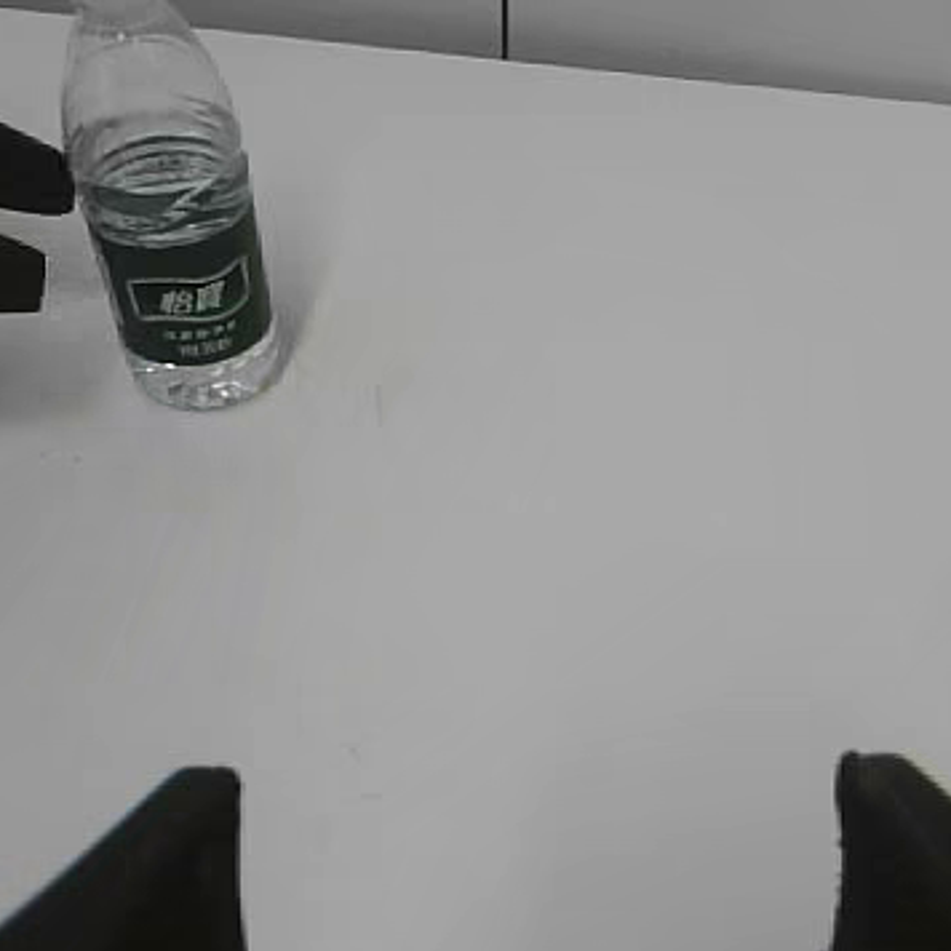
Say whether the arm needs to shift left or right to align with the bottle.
left
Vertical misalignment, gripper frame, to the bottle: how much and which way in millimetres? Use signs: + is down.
-24
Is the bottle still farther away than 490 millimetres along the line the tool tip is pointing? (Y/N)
N
